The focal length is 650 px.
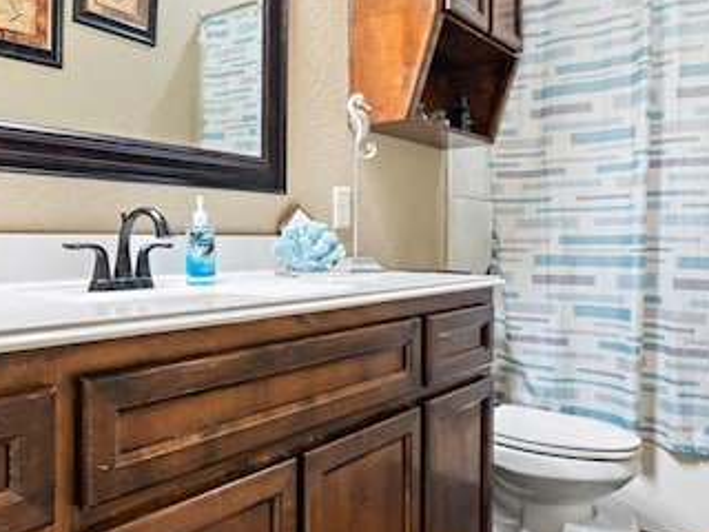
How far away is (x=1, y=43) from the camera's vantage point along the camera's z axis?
43.1 inches

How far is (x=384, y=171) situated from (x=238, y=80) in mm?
711

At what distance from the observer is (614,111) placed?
2.59 metres

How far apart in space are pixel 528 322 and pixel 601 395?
1.22 ft

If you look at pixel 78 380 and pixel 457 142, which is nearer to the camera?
pixel 78 380

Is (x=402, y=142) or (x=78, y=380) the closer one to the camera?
(x=78, y=380)

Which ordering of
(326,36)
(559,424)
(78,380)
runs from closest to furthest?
(78,380)
(326,36)
(559,424)

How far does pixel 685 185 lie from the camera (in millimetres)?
2474

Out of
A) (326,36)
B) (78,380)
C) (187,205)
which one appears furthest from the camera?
(326,36)

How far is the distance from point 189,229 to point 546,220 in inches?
68.5

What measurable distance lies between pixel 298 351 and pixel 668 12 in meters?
2.15

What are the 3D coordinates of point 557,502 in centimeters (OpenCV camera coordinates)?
(59, 71, 209)

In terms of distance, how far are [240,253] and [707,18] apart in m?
1.89

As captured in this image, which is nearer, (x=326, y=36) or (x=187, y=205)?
(x=187, y=205)

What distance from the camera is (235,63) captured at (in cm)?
160

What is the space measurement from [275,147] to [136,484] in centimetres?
110

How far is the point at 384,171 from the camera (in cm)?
218

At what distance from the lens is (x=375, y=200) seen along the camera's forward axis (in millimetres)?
2141

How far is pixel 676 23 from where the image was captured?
2470 millimetres

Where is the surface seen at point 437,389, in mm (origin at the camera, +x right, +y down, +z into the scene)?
(170, 265, 1456)

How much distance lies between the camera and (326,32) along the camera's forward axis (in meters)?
1.89

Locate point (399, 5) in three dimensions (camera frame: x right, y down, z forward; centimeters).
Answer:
(12, -76, 191)

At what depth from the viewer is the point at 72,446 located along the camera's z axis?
683 millimetres
